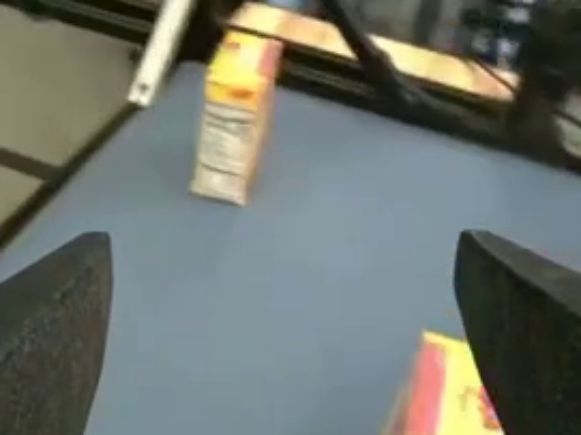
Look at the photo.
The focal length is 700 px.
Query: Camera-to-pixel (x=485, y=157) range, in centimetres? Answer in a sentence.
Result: The range from the camera to pixel (x=485, y=157) is 70.4 cm.
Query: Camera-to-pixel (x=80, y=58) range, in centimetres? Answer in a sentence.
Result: The range from the camera to pixel (x=80, y=58) is 235.3 cm.
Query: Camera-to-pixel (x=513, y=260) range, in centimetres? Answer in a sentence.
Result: The range from the camera to pixel (x=513, y=260) is 9.6 cm.
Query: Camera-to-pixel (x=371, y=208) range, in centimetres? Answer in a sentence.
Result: The range from the camera to pixel (x=371, y=208) is 61.1 cm.
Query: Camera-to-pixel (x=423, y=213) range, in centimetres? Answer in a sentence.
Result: The range from the camera to pixel (x=423, y=213) is 61.9 cm.
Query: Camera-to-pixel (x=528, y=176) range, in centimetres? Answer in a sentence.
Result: The range from the camera to pixel (x=528, y=176) is 68.9 cm.
